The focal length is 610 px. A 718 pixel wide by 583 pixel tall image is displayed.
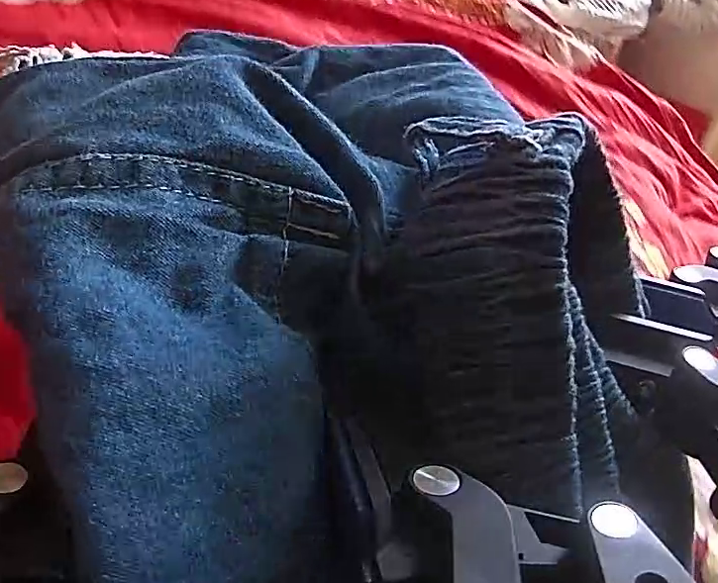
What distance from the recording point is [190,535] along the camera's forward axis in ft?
0.248

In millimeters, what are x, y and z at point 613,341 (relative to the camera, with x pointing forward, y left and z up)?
(130, -58, -13)

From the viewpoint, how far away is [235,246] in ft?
0.341

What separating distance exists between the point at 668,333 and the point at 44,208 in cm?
12.9

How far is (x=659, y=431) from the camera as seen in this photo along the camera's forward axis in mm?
118

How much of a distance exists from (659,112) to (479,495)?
1.824 ft

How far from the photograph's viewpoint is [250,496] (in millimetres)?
84

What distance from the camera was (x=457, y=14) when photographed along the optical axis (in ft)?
1.700

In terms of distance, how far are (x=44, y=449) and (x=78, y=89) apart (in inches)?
2.89

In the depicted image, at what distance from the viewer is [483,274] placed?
11.4 cm

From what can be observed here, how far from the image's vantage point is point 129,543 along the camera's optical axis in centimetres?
6.9

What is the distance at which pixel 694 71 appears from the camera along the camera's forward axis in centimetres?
141.3

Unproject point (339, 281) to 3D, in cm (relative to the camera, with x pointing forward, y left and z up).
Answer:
(11.7, 0.4, 0.2)

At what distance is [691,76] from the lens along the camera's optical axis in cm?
142.4

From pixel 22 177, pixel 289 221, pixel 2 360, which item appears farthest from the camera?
pixel 2 360

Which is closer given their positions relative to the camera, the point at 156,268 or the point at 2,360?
the point at 156,268

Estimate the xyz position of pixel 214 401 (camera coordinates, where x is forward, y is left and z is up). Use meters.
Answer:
(0.087, 0.021, -0.016)

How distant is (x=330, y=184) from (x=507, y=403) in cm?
5.4

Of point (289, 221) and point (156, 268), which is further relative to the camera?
point (289, 221)

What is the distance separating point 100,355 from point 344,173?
0.228 ft

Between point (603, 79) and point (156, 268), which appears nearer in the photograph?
point (156, 268)

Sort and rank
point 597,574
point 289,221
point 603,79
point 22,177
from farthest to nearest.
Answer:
point 603,79
point 289,221
point 22,177
point 597,574
